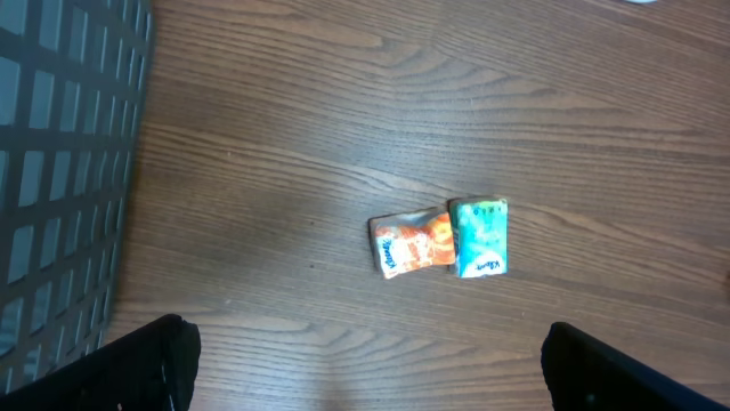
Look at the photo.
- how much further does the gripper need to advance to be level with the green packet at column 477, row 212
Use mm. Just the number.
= 241
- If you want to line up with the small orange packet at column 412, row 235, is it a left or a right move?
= right
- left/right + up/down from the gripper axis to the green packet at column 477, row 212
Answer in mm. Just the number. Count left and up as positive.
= -104, -87
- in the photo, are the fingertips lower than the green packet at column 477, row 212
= yes
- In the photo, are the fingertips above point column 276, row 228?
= no
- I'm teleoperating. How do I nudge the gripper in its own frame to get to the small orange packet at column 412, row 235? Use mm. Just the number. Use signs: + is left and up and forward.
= -42, -102, 225
